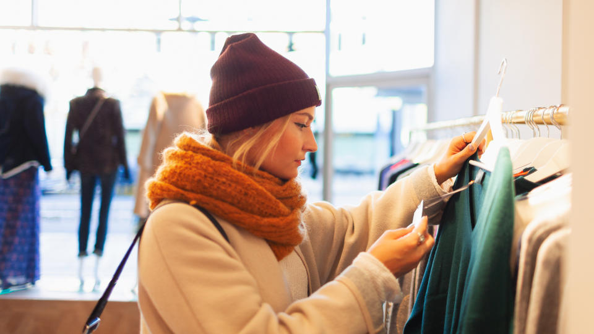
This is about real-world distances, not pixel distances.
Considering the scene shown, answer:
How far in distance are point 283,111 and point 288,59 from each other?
15 cm

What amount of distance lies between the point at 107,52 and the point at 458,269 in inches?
154

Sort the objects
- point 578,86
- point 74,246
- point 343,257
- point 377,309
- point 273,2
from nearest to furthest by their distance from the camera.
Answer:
point 578,86 → point 377,309 → point 343,257 → point 273,2 → point 74,246

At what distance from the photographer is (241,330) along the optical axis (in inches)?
32.2

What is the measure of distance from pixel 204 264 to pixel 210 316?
9 centimetres

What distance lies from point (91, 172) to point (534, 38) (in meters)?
3.07

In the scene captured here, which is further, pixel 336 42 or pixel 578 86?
pixel 336 42

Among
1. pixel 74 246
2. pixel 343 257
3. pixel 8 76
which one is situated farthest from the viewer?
pixel 74 246

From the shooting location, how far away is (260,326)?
0.82m

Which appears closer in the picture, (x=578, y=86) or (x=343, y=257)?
(x=578, y=86)

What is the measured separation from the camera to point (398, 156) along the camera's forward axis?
8.59ft

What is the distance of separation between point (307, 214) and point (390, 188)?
9.5 inches

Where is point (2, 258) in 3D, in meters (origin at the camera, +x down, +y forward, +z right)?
(0.69, 3.45, -2.22)

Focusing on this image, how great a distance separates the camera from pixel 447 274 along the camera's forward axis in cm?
97

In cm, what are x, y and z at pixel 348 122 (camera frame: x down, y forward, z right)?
(-43, 441, 50)

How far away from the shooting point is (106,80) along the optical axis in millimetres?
3760

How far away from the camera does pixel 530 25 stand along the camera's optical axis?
78.7 inches

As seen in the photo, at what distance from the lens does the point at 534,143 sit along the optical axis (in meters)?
0.92

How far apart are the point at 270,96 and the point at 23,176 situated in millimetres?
3186

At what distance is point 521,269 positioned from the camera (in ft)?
1.99

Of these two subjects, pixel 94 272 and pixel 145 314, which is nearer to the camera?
pixel 145 314

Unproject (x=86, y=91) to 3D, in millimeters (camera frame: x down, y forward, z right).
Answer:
(-600, 3664, -1678)

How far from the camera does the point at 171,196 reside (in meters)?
0.93
